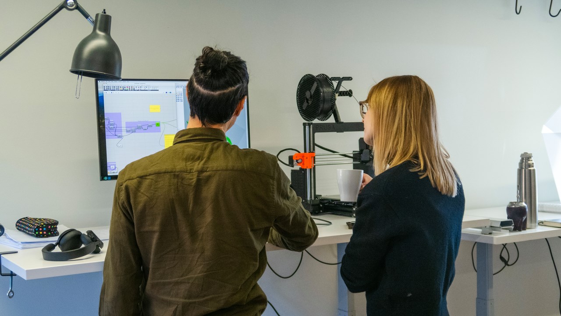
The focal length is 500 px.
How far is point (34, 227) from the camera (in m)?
1.646
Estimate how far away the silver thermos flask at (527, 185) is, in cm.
226.8
